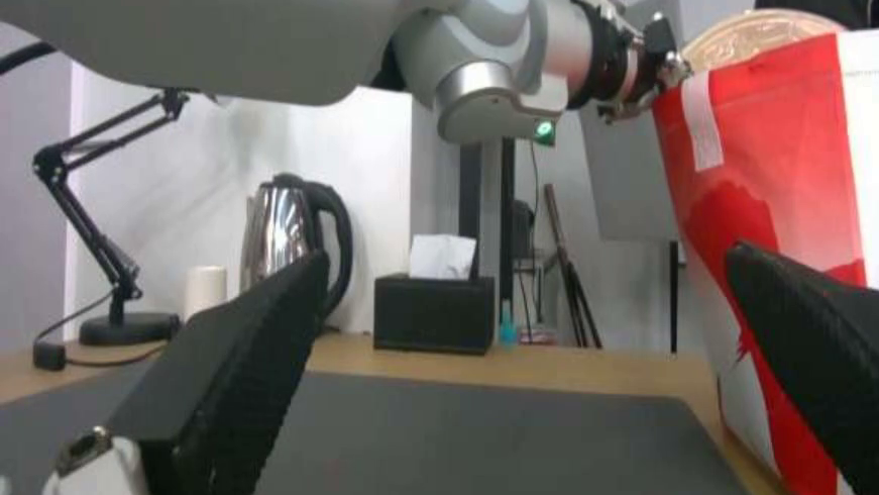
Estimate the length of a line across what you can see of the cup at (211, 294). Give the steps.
Physical size: about 7.1 cm
Opposite edges: (185, 294), (226, 294)
Size in pixels = 226 - 185 = 41 px
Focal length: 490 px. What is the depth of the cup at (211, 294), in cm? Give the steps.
Distance = focal length * physical size / size in pixels = 490 * 7.1 / 41 = 84.9 cm
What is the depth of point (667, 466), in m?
0.459
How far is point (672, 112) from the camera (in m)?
0.434
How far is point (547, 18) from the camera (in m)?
0.352
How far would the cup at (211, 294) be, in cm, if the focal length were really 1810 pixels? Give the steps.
Distance = focal length * physical size / size in pixels = 1810 * 7.1 / 41 = 313.4 cm
